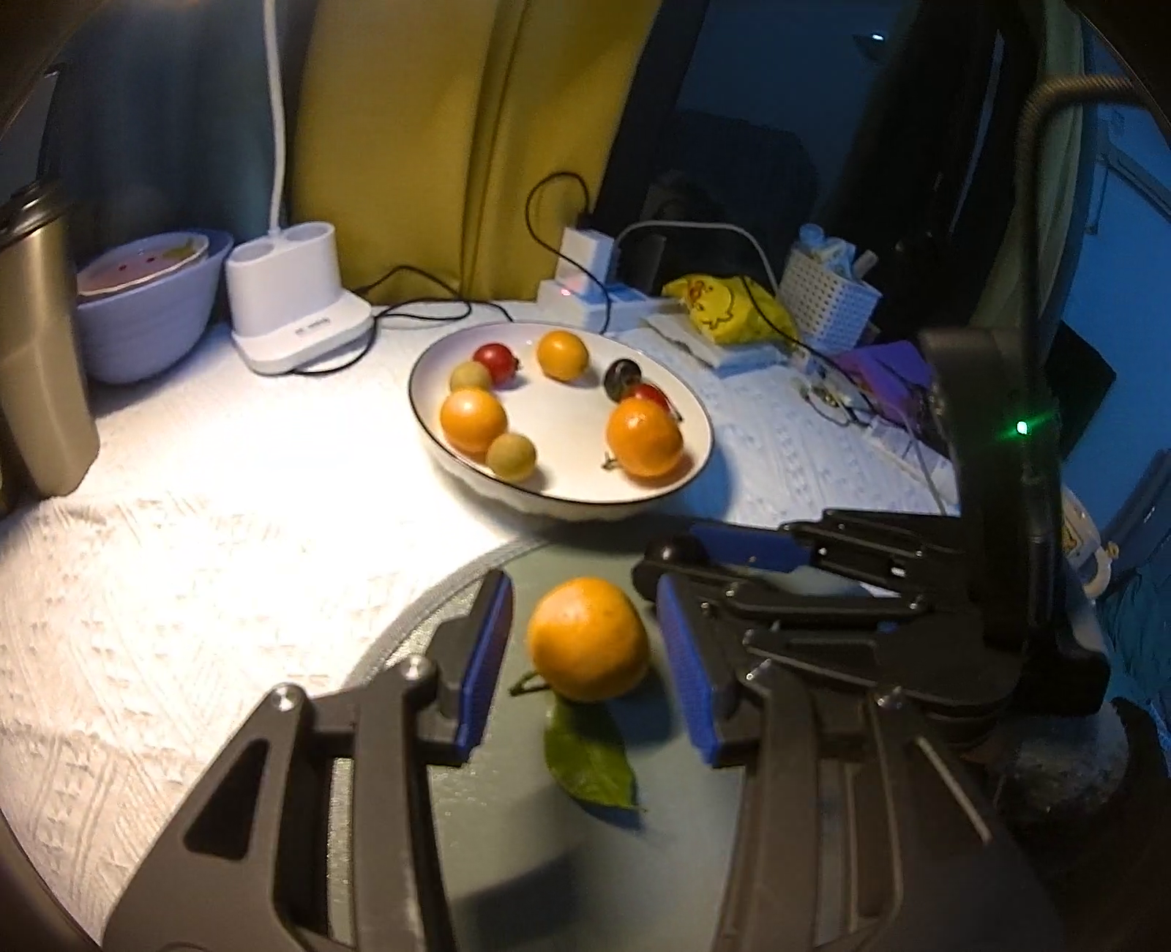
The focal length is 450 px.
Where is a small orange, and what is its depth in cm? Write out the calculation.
Position in the image: (644, 438)
Opposite edges: (617, 406), (670, 471)
Size in the image = √((670 - 617)² + (471 - 406)²) = 84 px
Physical size ≈ 4.3 cm
Depth = focal length · physical size / size in the image = 450 · 4.3 / 84 = 23.0 cm
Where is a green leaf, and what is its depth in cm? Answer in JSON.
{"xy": [587, 761], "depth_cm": 13.1}
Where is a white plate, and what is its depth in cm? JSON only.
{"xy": [563, 418], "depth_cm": 27.5}
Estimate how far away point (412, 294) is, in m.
0.37
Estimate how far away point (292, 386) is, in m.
0.24
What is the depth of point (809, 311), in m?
0.46
